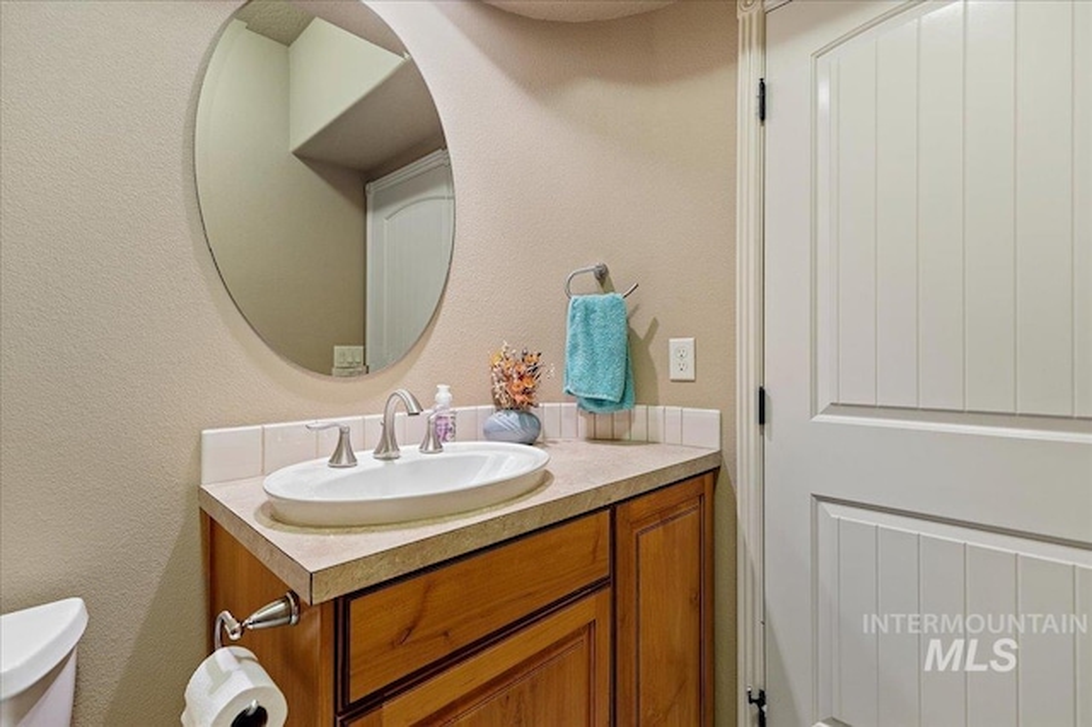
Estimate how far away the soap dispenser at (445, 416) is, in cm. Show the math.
Edges: (441, 383), (449, 442)
Real size ≈ 14.9 cm
Size in the image = √((449 - 441)² + (442 - 383)²) = 60 px
Focal length ≈ 520 px
Distance = focal length · real size / size in the image = 520 · 14.9 / 60 = 129.1 cm
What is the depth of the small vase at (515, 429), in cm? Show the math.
Edges: (483, 423), (541, 429)
Real size ≈ 15.8 cm
Size in the image = √((541 - 483)² + (429 - 423)²) = 58 px
Distance = focal length · real size / size in the image = 520 · 15.8 / 58 = 141.7 cm
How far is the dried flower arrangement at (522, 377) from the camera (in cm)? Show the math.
Edges: (523, 348), (523, 411)
Real size ≈ 17.8 cm
Size in the image = 411 - 348 = 63 px
Distance = focal length · real size / size in the image = 520 · 17.8 / 63 = 146.9 cm
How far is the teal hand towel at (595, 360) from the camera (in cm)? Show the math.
Edges: (593, 293), (600, 413)
Real size ≈ 35.3 cm
Size in the image = √((600 - 593)² + (413 - 293)²) = 120 px
Distance = focal length · real size / size in the image = 520 · 35.3 / 120 = 153.0 cm
